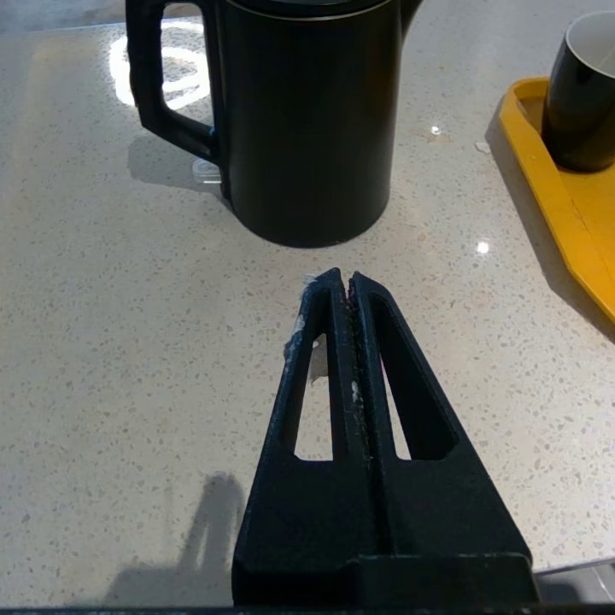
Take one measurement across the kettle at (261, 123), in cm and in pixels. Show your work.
Physical size: about 17.7 cm
Opposite edges: (142, 123), (395, 123)
Size in the image = 395 - 142 = 253 px
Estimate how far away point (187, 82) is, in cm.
53.8
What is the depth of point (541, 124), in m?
0.487
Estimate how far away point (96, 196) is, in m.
0.454
